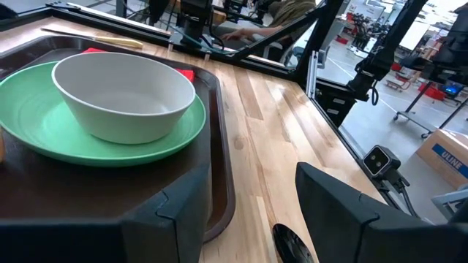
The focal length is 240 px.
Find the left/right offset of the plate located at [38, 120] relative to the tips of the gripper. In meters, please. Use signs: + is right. -0.261
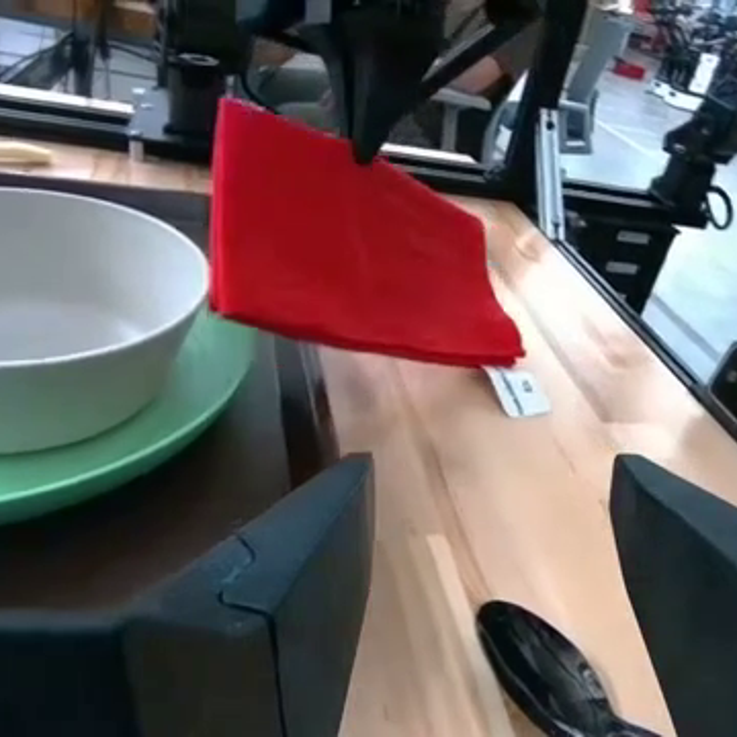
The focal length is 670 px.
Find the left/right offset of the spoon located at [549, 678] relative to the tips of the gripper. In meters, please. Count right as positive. +0.029
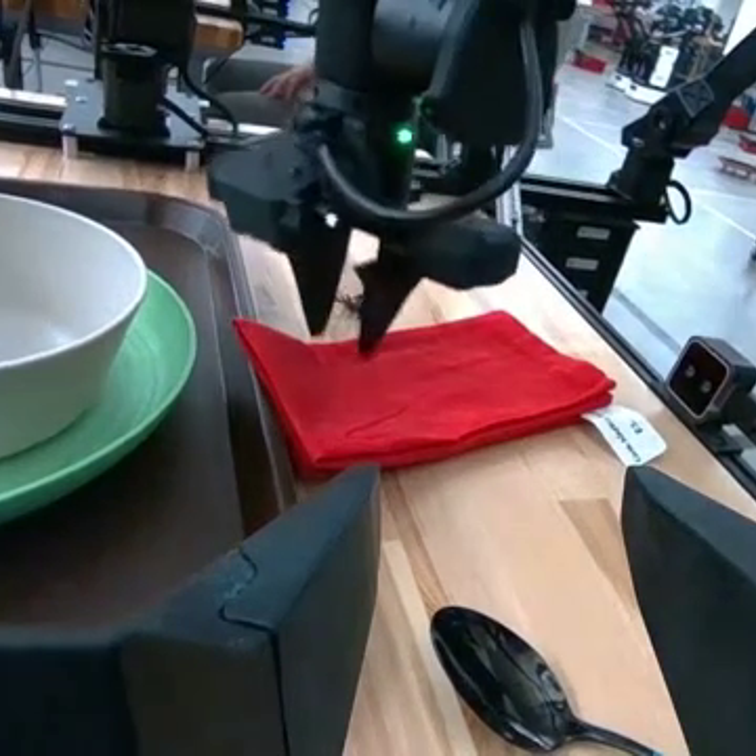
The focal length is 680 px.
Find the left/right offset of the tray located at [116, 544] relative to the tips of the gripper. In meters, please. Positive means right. -0.148
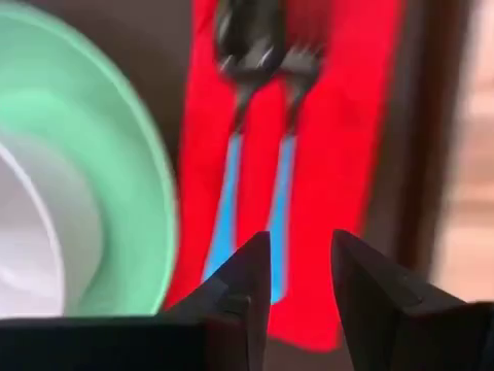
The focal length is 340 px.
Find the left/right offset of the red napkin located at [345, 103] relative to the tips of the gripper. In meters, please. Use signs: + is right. +0.035
